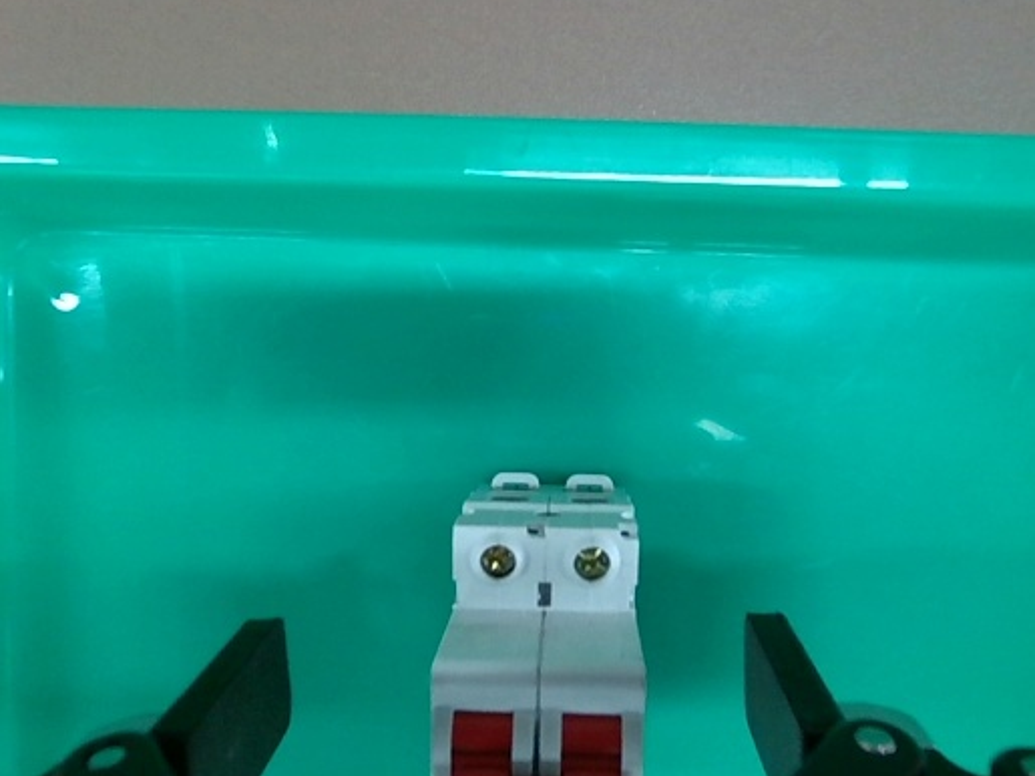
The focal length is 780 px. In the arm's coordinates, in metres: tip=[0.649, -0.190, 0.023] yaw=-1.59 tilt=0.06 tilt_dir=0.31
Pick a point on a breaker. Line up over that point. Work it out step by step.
Breaker: pixel (543, 646)
Where the gripper would land: (516, 630)
Error right in the picture ~ 0.007 m
Error up in the picture ~ 0.008 m (measured parallel to the ground, though from here the point appears below the landing spot)
Picture right, in the arm's axes = (cos(yaw), sin(yaw)) = (cos(-1.59), sin(-1.59)) = (-0.019, -1.000)
Picture up, in the arm's axes = (-sin(yaw), cos(yaw)) = (1.000, -0.019)
Move = error right * picture right + error up * picture up = 0.007 * (-0.019, -1.000) + 0.008 * (1.000, -0.019) = (0.008, -0.007) m
Goal = tip + move = (0.649, -0.190) + (0.008, -0.007) = (0.657, -0.197) m
Length of the move = sqrt(0.008**2 + (-0.007)**2) = 0.011 m
Lined up before moving (within 0.02 m)? 0.011 < 0.02, so yes
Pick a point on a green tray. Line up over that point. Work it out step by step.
Green tray: pixel (925, 384)
Where the gripper would land: (516, 630)
Error right in the picture ~ 0.097 m
Error up in the picture ~ 0.048 m
Picture right, in the arm's axes = (cos(yaw), sin(yaw)) = (cos(-1.59), sin(-1.59)) = (-0.019, -1.000)
Picture up, in the arm's axes = (-sin(yaw), cos(yaw)) = (1.000, -0.019)
Move = error right * picture right + error up * picture up = 0.097 * (-0.019, -1.000) + 0.048 * (1.000, -0.019) = (0.046, -0.098) m
Goal = tip + move = (0.649, -0.190) + (0.046, -0.098) = (0.695, -0.288) m
Length of the move = sqrt(0.046**2 + (-0.098)**2) = 0.108 m
Lined up before moving (within 0.02 m)? 0.108 >= 0.02, so no
